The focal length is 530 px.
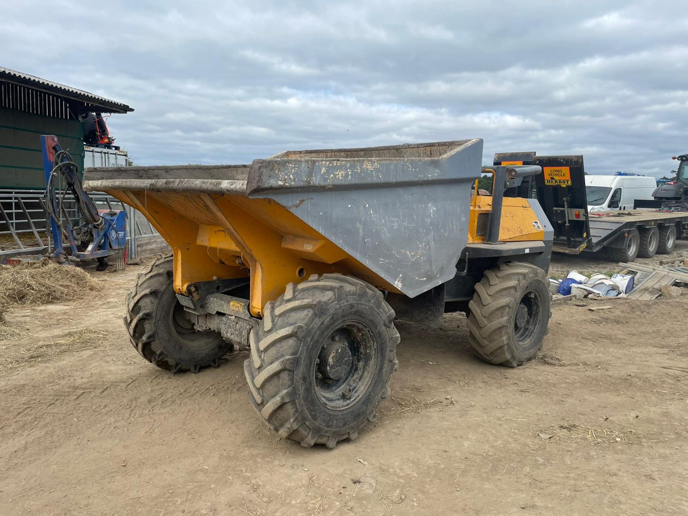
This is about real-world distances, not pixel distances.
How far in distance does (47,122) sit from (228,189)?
14.4 metres

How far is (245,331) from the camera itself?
3.88 meters

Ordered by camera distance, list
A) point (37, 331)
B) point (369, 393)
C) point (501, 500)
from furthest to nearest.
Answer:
point (37, 331)
point (369, 393)
point (501, 500)

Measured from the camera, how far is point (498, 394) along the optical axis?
437 centimetres

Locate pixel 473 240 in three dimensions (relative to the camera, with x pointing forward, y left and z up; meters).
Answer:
(5.03, -1.23, 0.17)

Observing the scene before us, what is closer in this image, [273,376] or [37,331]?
[273,376]

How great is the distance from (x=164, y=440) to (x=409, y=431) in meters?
1.66

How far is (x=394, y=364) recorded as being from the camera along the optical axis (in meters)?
3.69

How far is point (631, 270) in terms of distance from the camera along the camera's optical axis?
1032cm

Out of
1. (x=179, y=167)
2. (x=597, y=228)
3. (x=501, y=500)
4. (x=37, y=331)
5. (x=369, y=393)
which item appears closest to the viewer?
(x=501, y=500)

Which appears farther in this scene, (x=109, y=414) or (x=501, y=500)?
(x=109, y=414)

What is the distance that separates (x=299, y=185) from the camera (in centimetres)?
284

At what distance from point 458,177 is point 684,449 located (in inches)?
93.0

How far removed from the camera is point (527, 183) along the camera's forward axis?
6.74 metres

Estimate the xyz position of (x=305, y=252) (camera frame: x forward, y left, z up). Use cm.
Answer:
(339, 25, 3)

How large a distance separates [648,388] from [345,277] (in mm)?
3001

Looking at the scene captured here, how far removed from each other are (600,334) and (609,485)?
3.85m

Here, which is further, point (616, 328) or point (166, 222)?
point (616, 328)

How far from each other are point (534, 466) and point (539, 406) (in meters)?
1.00

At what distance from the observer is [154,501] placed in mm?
2820

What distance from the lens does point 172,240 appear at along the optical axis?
4059mm

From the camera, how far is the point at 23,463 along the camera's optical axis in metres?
3.25

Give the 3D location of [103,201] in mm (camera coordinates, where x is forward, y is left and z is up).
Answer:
(13320, 6080, 1415)
